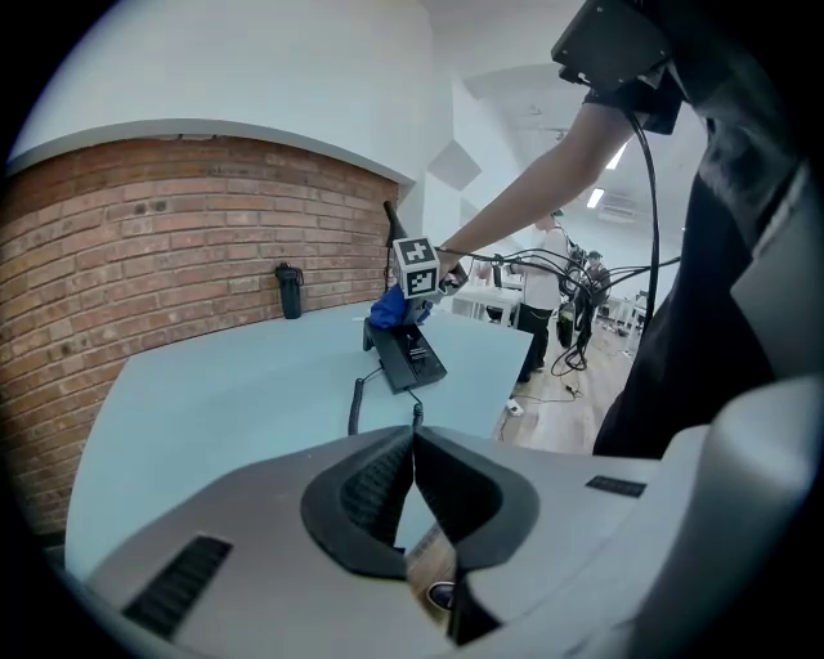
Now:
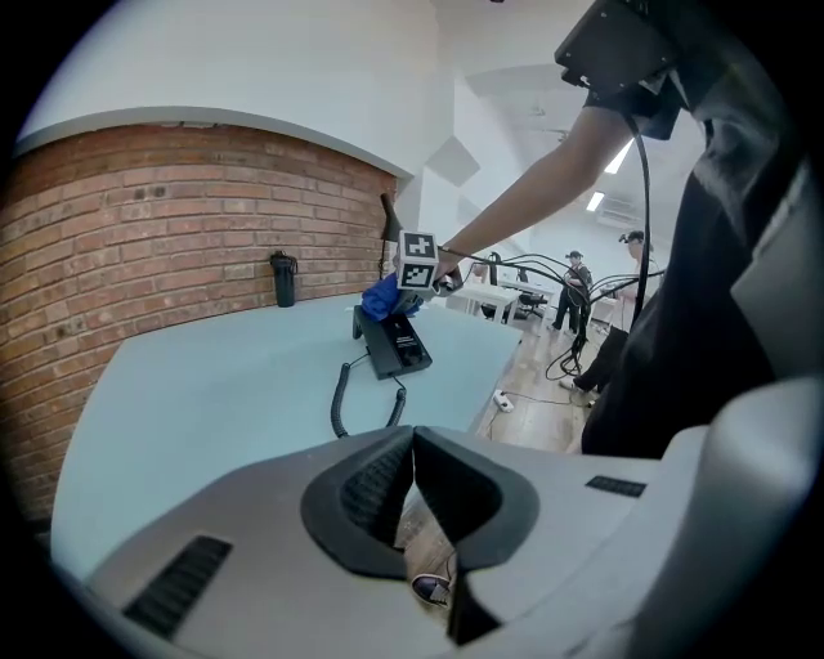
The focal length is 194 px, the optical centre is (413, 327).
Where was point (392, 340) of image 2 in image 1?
[404, 352]
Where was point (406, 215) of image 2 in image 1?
[409, 221]
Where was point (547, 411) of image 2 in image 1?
[557, 411]
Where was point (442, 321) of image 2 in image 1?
[453, 328]
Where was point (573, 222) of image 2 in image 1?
[575, 220]
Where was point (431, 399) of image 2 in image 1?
[448, 412]
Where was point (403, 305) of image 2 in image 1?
[413, 314]
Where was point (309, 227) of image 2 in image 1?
[313, 237]
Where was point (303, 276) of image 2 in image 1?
[309, 286]
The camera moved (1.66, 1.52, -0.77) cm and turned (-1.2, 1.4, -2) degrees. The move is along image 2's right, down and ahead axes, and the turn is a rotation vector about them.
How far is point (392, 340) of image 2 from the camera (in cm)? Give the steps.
Match in image 1: (404, 352)
Lens distortion: small
With the camera's turn undone = (404, 352) rotated by (1.2, -1.4, 2) degrees = (398, 348)
Disparity in y = 348 - 340 = 8 px, too small to triangulate
Depth by eye: about 40.1 cm
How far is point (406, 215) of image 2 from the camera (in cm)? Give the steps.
Match in image 1: (409, 221)
Lens distortion: too large to triangulate
Depth by eye: about 100.2 cm
